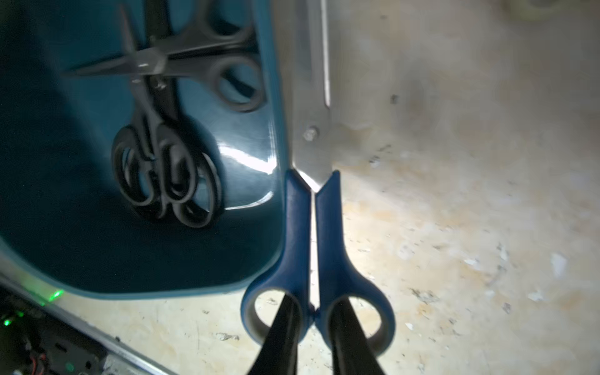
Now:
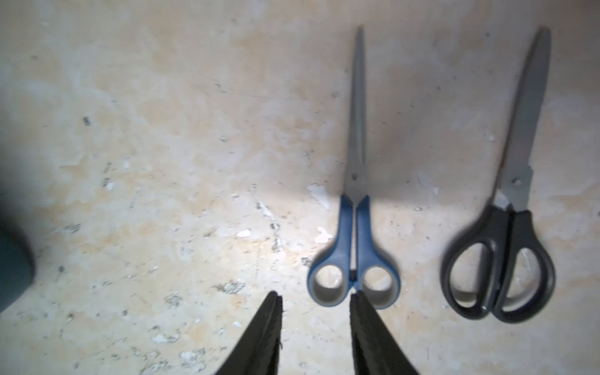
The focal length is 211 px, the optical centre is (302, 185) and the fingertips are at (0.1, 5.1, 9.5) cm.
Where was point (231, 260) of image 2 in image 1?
[444, 277]
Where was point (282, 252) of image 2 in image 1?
[491, 291]
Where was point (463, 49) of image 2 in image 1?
out of view
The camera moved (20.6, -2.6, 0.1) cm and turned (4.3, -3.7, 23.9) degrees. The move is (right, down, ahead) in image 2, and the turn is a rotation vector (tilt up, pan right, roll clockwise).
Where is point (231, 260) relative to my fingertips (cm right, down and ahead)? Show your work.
Same point in image 1: (444, 277)
Lens distortion: small
Without the rotation = (444, 277) rotated by (-4.3, 3.7, -23.9) degrees = (500, 227)
Shift in x = 500 - 231 = 269 px
Pixels from centre = 500 - 302 = 198 px
Depth = (focal length * move right - pixels from centre * move ahead) / shift = (211 * 20.6 - 198 * 0.1) / 269 = (4346.6 - 19.8) / 269 = 4326.8 / 269 = 16.1 cm
Right of the camera: about -5.5 cm
Down from the camera: about 5.4 cm
From the fingertips = (right, down, depth) - fingertips = (-5.5, 5.4, 16.1) - (0.1, 5.1, 9.5) = (-5.6, 0.3, 6.6) cm
Would the fingertips close on that exact spot? no
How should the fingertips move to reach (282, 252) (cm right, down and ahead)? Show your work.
Same point in image 1: (491, 291)
Lens distortion: small
Without the rotation = (491, 291) rotated by (-4.3, 3.7, -23.9) degrees = (556, 220)
Shift in x = 556 - 282 = 274 px
Pixels from centre = 556 - 302 = 254 px
Depth = (focal length * move right - pixels from centre * move ahead) / shift = (211 * 20.6 - 254 * 0.1) / 274 = (4346.6 - 25.4) / 274 = 4321.2 / 274 = 15.8 cm
Right of the camera: about -1.6 cm
Down from the camera: about 4.8 cm
From the fingertips = (right, down, depth) - fingertips = (-1.6, 4.8, 15.8) - (0.1, 5.1, 9.5) = (-1.7, -0.3, 6.3) cm
Would the fingertips close on that exact spot? no
